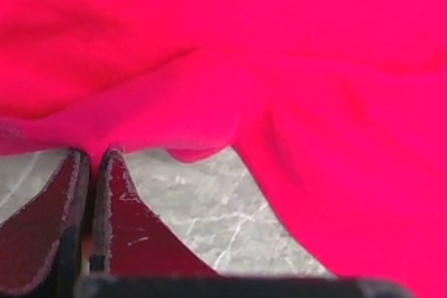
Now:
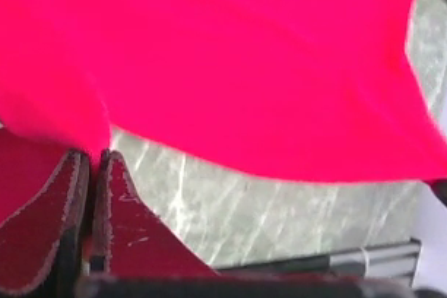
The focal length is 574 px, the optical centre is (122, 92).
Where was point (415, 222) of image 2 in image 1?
out of view
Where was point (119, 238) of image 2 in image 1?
on the gripper
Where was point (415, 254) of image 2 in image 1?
out of view
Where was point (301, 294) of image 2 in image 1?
on the gripper
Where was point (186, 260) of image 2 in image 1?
on the gripper
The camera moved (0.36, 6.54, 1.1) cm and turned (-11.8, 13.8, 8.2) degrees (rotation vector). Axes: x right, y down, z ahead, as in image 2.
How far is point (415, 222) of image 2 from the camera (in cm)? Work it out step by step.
Same point in image 1: out of view, so can't triangulate
Depth ≈ 80.2 cm
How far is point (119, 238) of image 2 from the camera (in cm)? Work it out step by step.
Same point in image 1: it moves with the camera, so can't triangulate
Depth ≈ 8.7 cm
